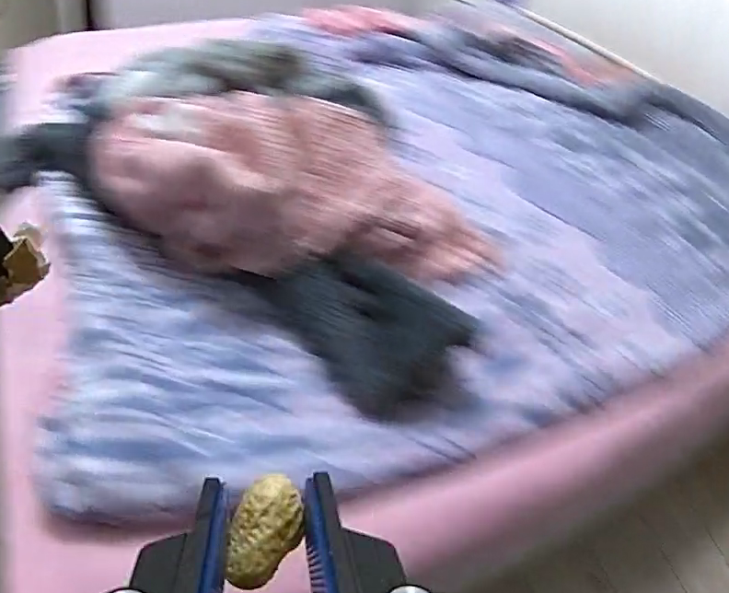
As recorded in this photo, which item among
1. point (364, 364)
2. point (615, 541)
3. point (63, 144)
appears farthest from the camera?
point (615, 541)

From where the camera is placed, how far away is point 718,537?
1065mm

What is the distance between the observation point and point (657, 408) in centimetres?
68.4

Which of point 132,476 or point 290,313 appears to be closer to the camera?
point 132,476

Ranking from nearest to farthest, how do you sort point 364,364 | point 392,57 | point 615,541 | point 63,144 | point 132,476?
1. point 132,476
2. point 364,364
3. point 63,144
4. point 615,541
5. point 392,57

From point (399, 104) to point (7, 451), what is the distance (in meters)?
1.055

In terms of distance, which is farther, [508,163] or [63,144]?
[508,163]

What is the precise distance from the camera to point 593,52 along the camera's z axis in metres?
1.848

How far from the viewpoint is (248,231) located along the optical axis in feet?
2.028

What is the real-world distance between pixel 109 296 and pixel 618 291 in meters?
0.734

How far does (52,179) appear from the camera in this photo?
77.6 centimetres

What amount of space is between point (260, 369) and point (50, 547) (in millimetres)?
280

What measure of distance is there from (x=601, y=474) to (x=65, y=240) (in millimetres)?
746

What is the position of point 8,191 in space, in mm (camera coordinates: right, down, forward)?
(-570, -190, 785)

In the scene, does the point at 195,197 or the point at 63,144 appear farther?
the point at 63,144

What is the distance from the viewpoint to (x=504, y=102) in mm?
1378

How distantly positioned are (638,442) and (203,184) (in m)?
0.615

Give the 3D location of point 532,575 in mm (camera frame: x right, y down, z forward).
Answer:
(341, 513, 954)

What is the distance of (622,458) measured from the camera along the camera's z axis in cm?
63.9

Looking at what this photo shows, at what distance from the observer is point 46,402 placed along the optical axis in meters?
0.520

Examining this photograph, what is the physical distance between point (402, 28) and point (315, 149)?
1.042 metres

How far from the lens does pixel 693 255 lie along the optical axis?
0.986 meters

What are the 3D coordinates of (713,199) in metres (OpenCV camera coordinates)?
(0.886, -0.263, 1.212)
